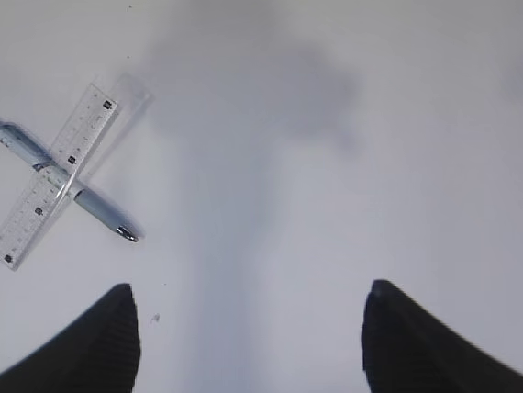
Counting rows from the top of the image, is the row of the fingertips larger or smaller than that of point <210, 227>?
Larger
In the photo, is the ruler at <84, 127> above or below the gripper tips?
Above
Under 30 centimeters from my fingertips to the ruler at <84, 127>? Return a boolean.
True
